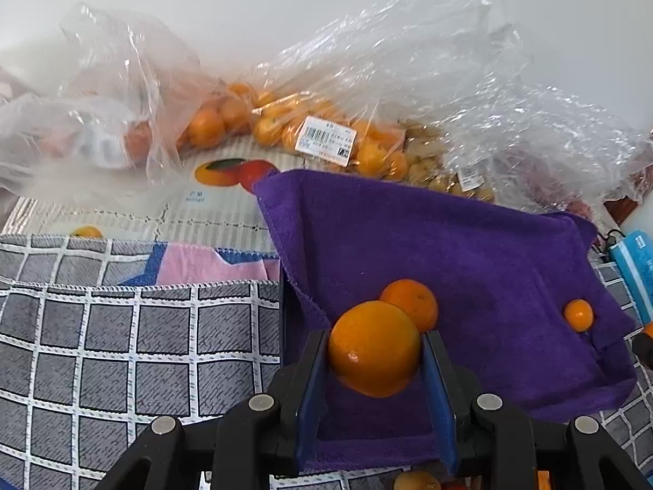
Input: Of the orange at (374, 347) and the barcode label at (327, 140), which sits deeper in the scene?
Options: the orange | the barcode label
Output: the barcode label
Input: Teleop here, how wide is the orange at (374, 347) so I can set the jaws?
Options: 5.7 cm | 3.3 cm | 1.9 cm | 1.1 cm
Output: 3.3 cm
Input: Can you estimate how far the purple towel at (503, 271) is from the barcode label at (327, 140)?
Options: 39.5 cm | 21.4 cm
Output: 21.4 cm
